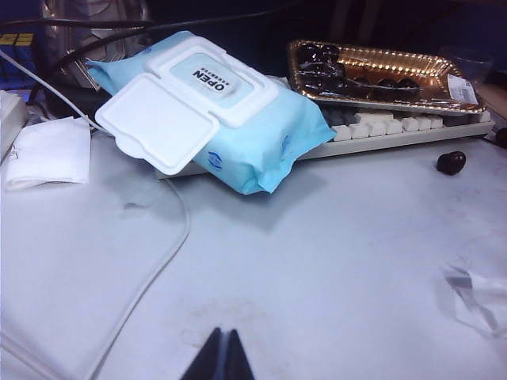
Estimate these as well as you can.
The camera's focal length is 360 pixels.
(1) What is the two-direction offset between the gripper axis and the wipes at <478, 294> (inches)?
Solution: Move the gripper 7.2 inches right and 5.3 inches down.
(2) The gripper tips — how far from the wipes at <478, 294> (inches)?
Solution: Around 10.7 inches to the wipes at <478, 294>.
